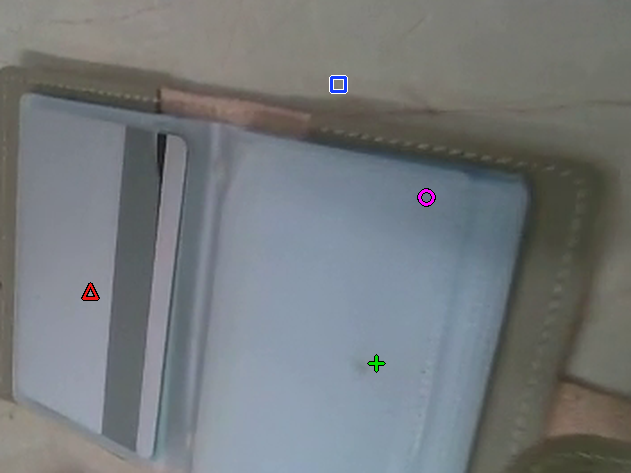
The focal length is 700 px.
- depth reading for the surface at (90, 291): 18.3 cm
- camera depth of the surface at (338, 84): 15.2 cm
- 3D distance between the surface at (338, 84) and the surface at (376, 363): 5.9 cm
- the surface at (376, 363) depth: 14.5 cm
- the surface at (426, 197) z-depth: 13.5 cm
